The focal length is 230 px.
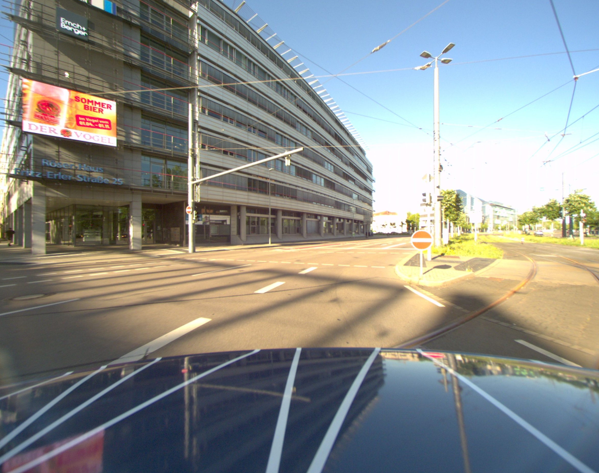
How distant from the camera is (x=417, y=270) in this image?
804 centimetres

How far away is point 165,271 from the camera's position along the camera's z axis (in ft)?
32.6

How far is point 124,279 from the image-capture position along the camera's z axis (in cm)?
823

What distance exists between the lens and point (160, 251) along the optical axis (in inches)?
744

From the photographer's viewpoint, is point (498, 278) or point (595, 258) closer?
point (498, 278)

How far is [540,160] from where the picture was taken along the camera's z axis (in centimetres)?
1392

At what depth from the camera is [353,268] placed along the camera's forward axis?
9.54 meters

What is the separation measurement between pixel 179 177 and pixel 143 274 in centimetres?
1641

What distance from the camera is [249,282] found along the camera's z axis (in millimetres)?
7397

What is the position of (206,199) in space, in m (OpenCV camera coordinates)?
(-8.49, -3.41, 21.25)

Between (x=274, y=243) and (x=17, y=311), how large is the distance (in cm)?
2330

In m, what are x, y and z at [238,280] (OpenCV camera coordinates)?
(-2.00, 1.43, 7.73)

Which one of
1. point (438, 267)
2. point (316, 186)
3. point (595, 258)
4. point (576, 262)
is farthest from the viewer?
point (316, 186)

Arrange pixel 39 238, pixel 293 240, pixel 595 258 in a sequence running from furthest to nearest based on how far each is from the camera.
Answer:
pixel 293 240 > pixel 39 238 > pixel 595 258

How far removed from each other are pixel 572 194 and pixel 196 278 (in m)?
41.5

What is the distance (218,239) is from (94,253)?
991 centimetres

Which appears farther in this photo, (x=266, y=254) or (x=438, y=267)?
(x=266, y=254)

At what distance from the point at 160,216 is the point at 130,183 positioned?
717 cm

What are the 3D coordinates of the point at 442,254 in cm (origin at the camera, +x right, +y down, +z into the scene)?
(811, 99, 1331)

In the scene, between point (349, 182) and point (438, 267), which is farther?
point (349, 182)

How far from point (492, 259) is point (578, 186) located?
29.3m

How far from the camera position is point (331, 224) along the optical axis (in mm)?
45611

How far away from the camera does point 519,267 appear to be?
9405 mm
